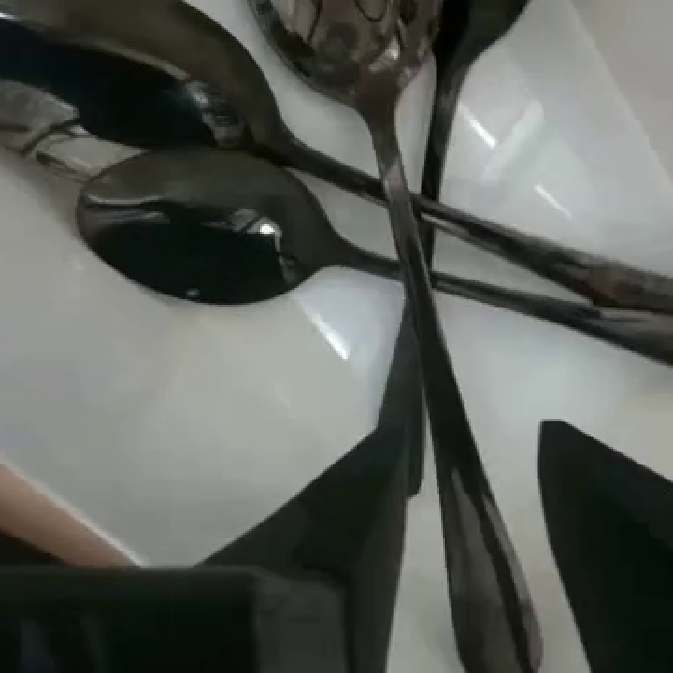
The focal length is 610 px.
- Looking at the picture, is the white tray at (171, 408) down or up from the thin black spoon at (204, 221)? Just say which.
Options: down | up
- down
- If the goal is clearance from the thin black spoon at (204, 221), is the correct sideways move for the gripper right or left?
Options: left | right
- right
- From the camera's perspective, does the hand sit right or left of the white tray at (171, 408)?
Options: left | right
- right
